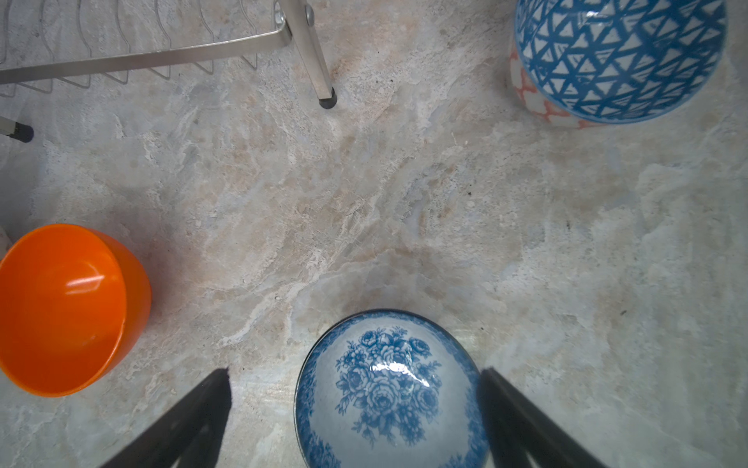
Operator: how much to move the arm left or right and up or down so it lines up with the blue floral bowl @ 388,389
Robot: 2.9 centimetres to the right / 10.4 centimetres down
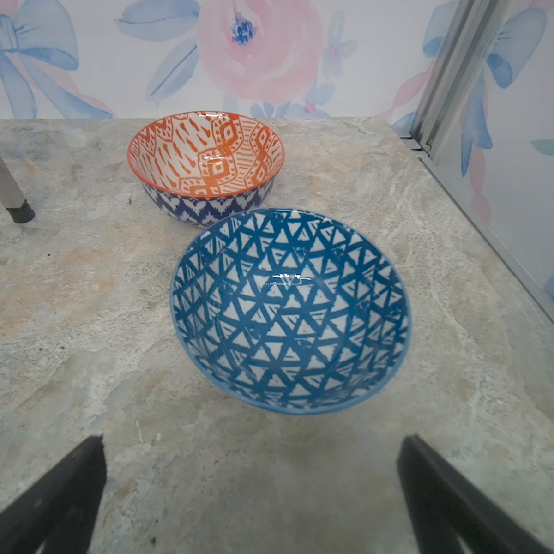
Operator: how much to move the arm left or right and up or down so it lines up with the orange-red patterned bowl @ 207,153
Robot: 3.8 centimetres to the left / 5.5 centimetres up
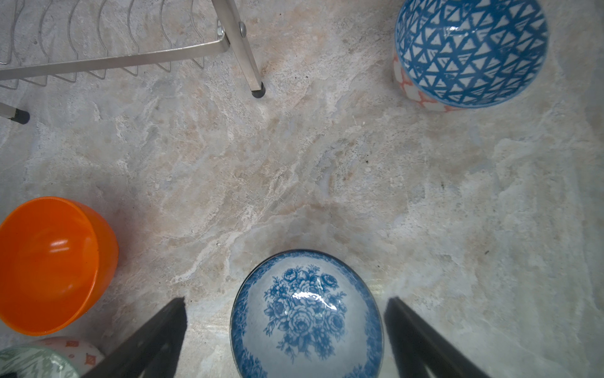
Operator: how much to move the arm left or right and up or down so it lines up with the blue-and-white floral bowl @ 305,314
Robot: 2.1 centimetres to the right / 10.8 centimetres down
